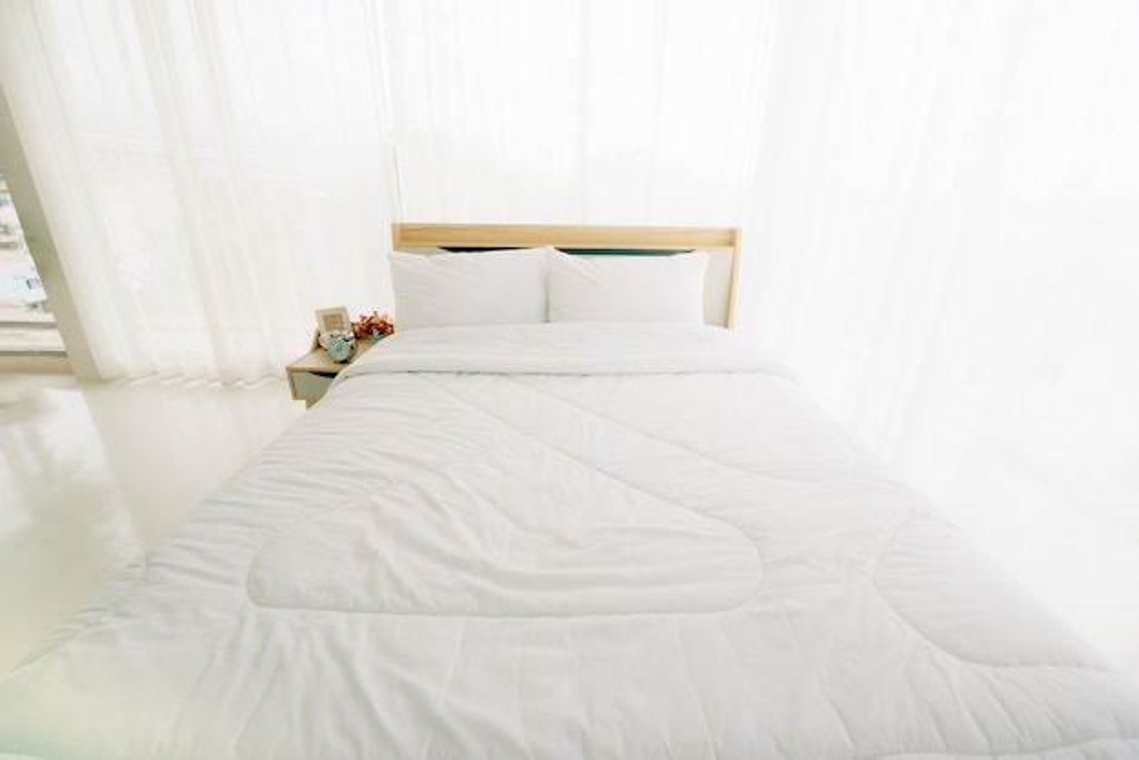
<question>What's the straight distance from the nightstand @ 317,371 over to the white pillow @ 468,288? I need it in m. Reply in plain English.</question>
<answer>About 0.8 m apart.</answer>
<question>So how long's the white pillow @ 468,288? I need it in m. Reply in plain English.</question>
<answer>Around 0.6 m long.</answer>
